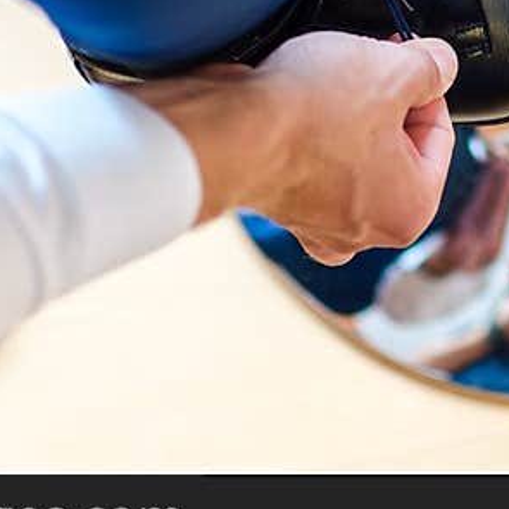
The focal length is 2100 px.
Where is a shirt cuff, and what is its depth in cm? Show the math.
Location: (109, 175)
Endpoints: (59, 92), (154, 249)
Apparent span = √((154 - 59)² + (249 - 92)²) = 184 px
Real span ≈ 6.8 cm
Depth = focal length · real span / apparent span = 2100 · 6.8 / 184 = 77.6 cm
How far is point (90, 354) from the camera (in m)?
1.210
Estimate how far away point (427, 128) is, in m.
0.947
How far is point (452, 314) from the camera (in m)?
1.201
